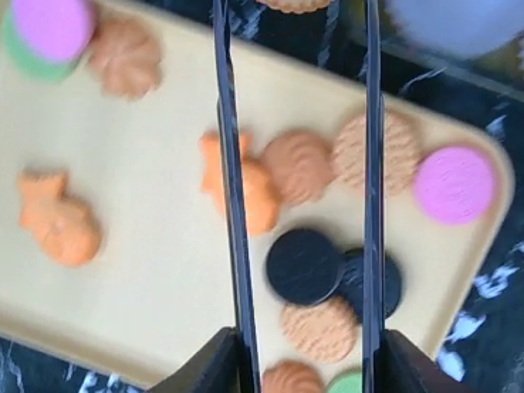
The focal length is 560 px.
Prompt: Reading across the image the way English is read, which one comes earlier, the orange cookie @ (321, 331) or the pink disc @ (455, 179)?
Response: the orange cookie

Prompt: If the pink disc shifted slightly left in the frame, would the horizontal distance between the pink disc and the orange cookie shrink?
Response: yes

